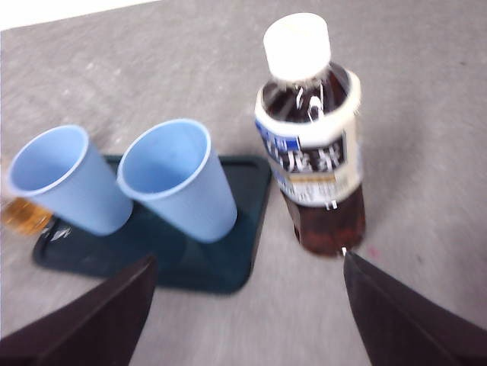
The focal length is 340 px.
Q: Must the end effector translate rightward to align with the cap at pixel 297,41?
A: yes
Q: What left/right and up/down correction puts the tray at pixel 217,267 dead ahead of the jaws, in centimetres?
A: 3.2 left / 12.3 down
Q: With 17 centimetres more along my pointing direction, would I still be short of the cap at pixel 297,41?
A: no
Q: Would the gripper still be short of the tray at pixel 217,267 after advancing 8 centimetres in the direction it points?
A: yes
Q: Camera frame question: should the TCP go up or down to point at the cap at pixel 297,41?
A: up
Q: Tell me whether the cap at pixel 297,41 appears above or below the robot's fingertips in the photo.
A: above
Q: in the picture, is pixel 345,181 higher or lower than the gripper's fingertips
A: higher
